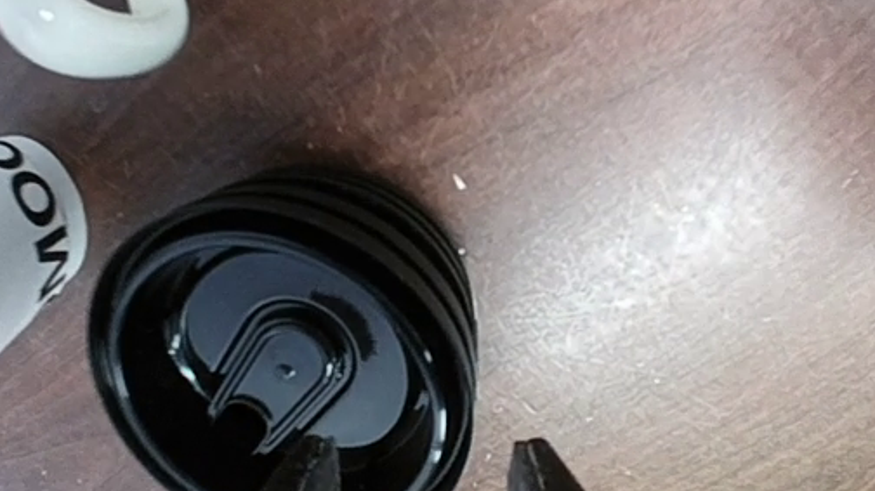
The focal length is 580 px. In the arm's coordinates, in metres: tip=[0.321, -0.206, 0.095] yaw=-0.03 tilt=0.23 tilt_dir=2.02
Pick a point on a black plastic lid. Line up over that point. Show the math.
Black plastic lid: pixel (296, 306)
Going straight down, the gripper lands at: (434, 409)
Error right in the picture ≈ -0.033 m
Error up in the picture ≈ 0.012 m
Picture right, in the arm's axes = (cos(yaw), sin(yaw)) = (cos(-0.03), sin(-0.03)) = (1.000, -0.030)
Picture up, in the arm's axes = (-sin(yaw), cos(yaw)) = (0.030, 1.000)
Move = error right · picture right + error up · picture up = -0.033 · (1.000, -0.030) + 0.012 · (0.030, 1.000) = (-0.033, 0.013) m
Goal = tip + move = (0.321, -0.206) + (-0.033, 0.013) = (0.288, -0.193) m
Distance to move = √((-0.033)² + 0.013²) = 0.035 m
Lined up before the move (within 0.02 m)? 0.035 ≥ 0.02, so no
